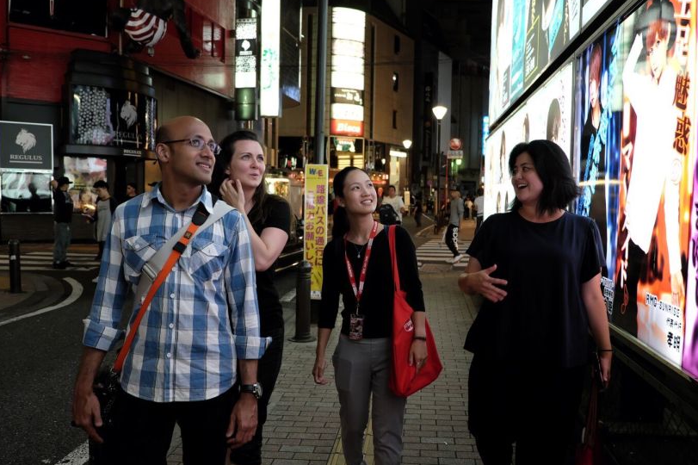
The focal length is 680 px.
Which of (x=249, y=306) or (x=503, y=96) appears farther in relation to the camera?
(x=503, y=96)

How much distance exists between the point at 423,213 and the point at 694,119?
185 ft

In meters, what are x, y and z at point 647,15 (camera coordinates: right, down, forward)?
(1.40, -1.01, 3.15)

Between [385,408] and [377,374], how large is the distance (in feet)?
0.63

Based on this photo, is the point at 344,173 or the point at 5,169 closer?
the point at 344,173

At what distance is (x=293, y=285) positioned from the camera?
43.9ft

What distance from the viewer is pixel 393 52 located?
71.1 meters

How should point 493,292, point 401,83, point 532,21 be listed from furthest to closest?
point 401,83, point 532,21, point 493,292

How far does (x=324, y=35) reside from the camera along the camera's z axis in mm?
11075

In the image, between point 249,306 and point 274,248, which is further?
point 274,248

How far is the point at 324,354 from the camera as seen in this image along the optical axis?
387 centimetres

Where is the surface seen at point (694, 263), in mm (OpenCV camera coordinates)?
(1331, 121, 2592)

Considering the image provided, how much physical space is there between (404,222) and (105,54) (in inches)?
975

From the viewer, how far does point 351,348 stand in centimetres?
368

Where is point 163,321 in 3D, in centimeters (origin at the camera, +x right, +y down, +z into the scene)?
(-69, 33, 251)

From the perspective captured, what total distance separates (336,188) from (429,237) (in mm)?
26696

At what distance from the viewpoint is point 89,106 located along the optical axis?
23.3 metres

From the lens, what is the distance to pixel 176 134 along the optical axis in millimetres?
2648

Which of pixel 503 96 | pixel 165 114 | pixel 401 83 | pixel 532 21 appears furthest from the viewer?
pixel 401 83

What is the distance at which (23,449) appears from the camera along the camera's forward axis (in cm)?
487

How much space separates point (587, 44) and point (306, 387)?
382cm

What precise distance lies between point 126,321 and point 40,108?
22.9m

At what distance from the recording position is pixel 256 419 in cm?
264
